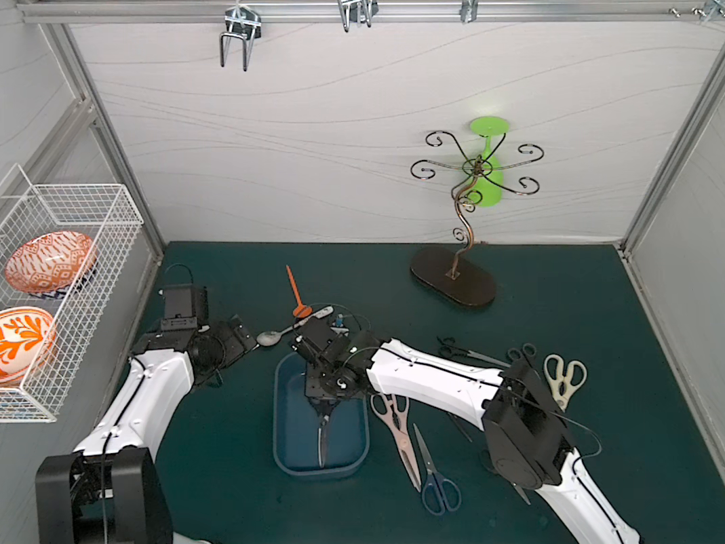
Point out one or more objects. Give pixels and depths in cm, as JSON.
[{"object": "white wire basket", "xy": [3, 328], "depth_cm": 64.6}, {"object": "black metal tree stand", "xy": [461, 278], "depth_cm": 115.1}, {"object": "blue handled scissors", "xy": [441, 493], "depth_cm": 84.9}]
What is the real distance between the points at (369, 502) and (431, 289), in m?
0.489
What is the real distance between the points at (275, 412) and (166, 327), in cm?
27.7
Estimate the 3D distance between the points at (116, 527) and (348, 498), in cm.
47.9
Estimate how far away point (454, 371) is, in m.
0.613
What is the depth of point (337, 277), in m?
1.178
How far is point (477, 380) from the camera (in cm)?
58.9
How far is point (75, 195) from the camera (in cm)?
78.0
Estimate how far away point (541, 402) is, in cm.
57.7
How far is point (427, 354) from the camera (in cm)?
65.6
